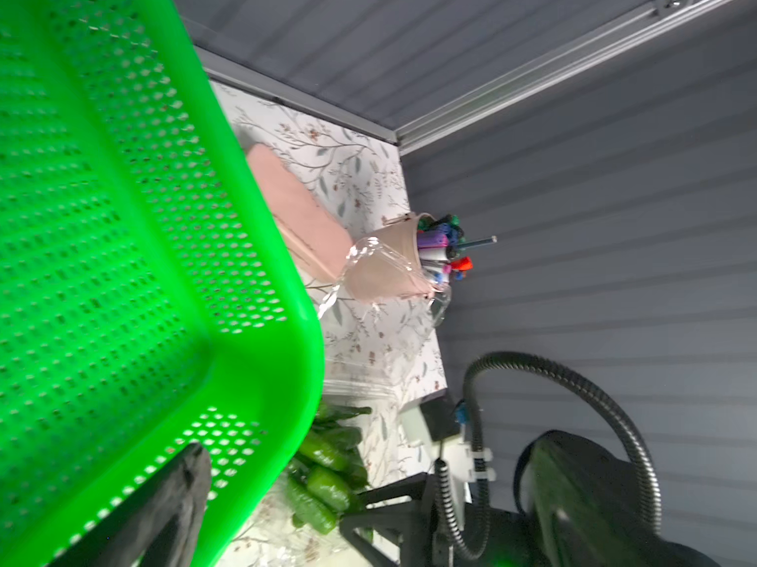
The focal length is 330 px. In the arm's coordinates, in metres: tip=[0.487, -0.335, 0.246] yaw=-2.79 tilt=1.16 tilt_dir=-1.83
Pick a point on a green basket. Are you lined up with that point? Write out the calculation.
Green basket: pixel (105, 328)
Going straight down, the gripper lands at: (102, 433)
Gap right in the picture ≈ -0.015 m
Gap up in the picture ≈ 0.062 m
Picture right, in the arm's axes = (cos(yaw), sin(yaw)) = (cos(-2.79), sin(-2.79)) = (-0.939, -0.344)
Picture up, in the arm's axes = (-sin(yaw), cos(yaw)) = (0.344, -0.939)
Move = gap right · picture right + gap up · picture up = -0.015 · (-0.939, -0.344) + 0.062 · (0.344, -0.939) = (0.035, -0.053) m
New position = tip + move = (0.487, -0.335) + (0.035, -0.053) = (0.522, -0.388) m
Length of the move = √(0.035² + (-0.053)²) = 0.064 m
Lined up (within 0.02 m)? 0.064 ≥ 0.02, so no
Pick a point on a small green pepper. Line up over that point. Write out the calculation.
Small green pepper: pixel (306, 506)
Going straight down, the gripper lands at: (102, 433)
Gap right in the picture ≈ 0.181 m
Gap up in the picture ≈ -0.067 m
Picture right, in the arm's axes = (cos(yaw), sin(yaw)) = (cos(-2.79), sin(-2.79)) = (-0.939, -0.344)
Picture up, in the arm's axes = (-sin(yaw), cos(yaw)) = (0.344, -0.939)
Move = gap right · picture right + gap up · picture up = 0.181 · (-0.939, -0.344) + (-0.067) · (0.344, -0.939) = (-0.193, 0.001) m
New position = tip + move = (0.487, -0.335) + (-0.193, 0.001) = (0.294, -0.334) m
Length of the move = √((-0.193)² + 0.001²) = 0.193 m
Already lined up (within 0.02 m)? 0.193 ≥ 0.02, so no
